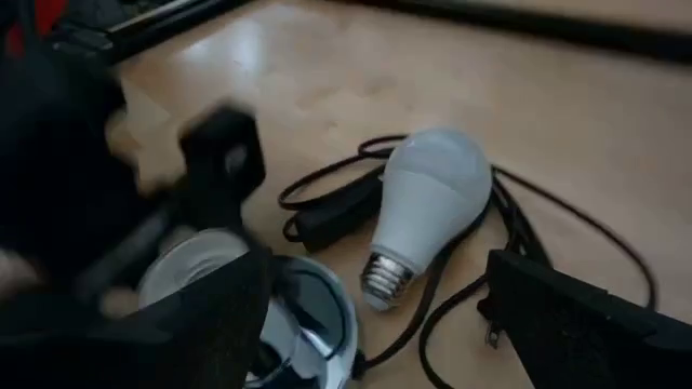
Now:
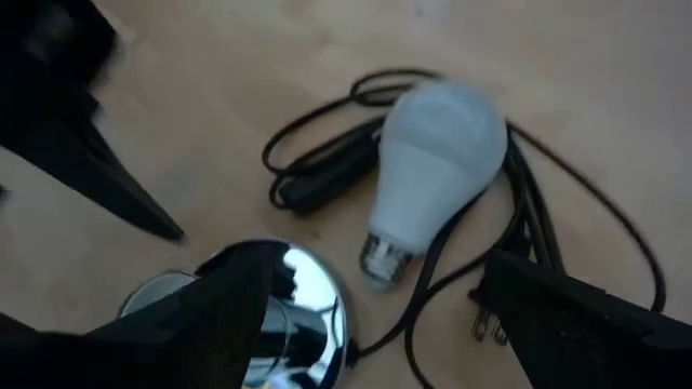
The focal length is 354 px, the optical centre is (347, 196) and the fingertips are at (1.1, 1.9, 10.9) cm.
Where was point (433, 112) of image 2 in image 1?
[429, 150]
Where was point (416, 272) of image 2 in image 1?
[419, 291]
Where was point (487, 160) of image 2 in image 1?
[476, 183]
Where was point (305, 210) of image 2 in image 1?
[316, 246]
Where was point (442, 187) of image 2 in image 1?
[440, 205]
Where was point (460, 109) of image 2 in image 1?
[452, 146]
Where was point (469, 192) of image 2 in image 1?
[464, 212]
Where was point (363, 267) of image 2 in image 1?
[366, 283]
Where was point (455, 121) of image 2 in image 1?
[449, 155]
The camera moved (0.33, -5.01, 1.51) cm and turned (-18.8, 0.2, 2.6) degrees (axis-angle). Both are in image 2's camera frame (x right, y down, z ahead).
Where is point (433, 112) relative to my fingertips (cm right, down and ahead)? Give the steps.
In image 1: (429, 150)
Lens distortion: small
With the camera's turn undone = (429, 150) rotated by (18.8, -0.2, -2.6) degrees = (431, 18)
Shift in y = 18 - 112 = -94 px
Pixels from centre = 18 - 196 = -178 px
Depth = (focal length · move down - pixels from centre · move ahead) / shift = (354 · (-5.01) - (-178) · 1.51) / (-94) = (-1773.54 - (-268.78)) / (-94) = -1504.76 / (-94) = 16.0 cm
Right of the camera = (x - centre x) · depth / focal length = (433 - 347) · 16.0 / 354 = 3.9 cm
Down from the camera = (y - centre y) · depth / focal length = (112 - 196) · 16.0 / 354 = -3.8 cm
From the fingertips = (right, down, depth) - fingertips = (3.9, -3.8, 16.0) - (1.1, 1.9, 10.9) = (2.8, -5.7, 5.1) cm
Is that point where the fingertips would close? no
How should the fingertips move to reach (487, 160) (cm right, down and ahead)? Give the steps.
In image 1: (476, 183)
Lens distortion: small
With the camera's turn undone = (476, 183) rotated by (18.8, -0.2, -2.6) degrees = (480, 54)
Shift in y = 54 - 160 = -106 px
Pixels from centre = 54 - 196 = -142 px
Depth = (focal length · move down - pixels from centre · move ahead) / shift = (354 · (-5.01) - (-142) · 1.51) / (-106) = (-1773.54 - (-214.42)) / (-106) = -1559.12 / (-106) = 14.7 cm
Right of the camera = (x - centre x) · depth / focal length = (487 - 347) · 14.7 / 354 = 5.8 cm
Down from the camera = (y - centre y) · depth / focal length = (160 - 196) · 14.7 / 354 = -1.5 cm
From the fingertips = (right, down, depth) - fingertips = (5.8, -1.5, 14.7) - (1.1, 1.9, 10.9) = (4.7, -3.4, 3.8) cm
Is that point where the fingertips would close? no
